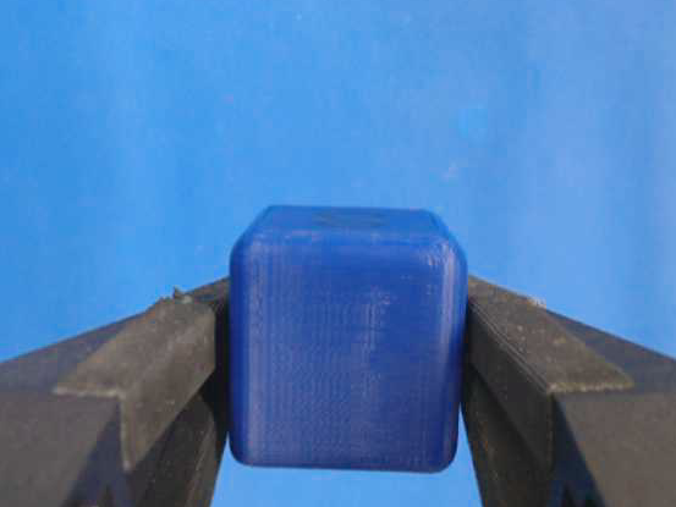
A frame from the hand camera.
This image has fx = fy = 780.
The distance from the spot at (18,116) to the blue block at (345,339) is 9 in.
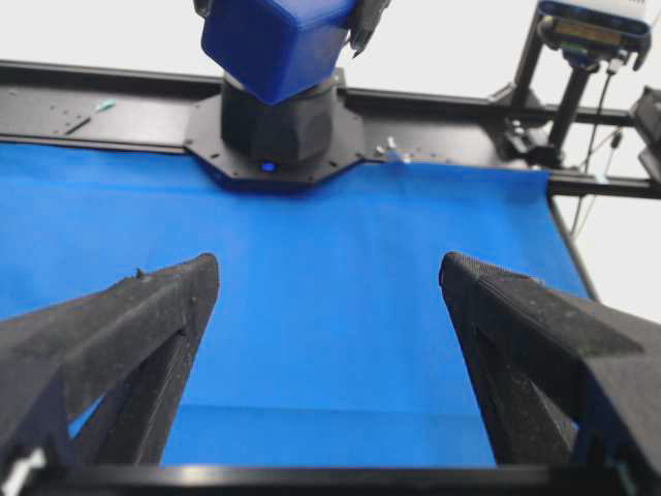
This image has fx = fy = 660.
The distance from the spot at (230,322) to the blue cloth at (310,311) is 3 in.
